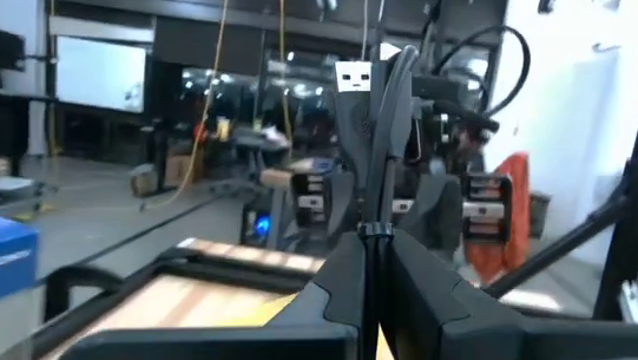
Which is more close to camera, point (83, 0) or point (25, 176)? The nearer one is point (25, 176).
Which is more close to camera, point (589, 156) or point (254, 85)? The nearer one is point (589, 156).
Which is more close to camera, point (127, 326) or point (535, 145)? The nearer one is point (127, 326).
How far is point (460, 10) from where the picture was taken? Maybe 460 cm.
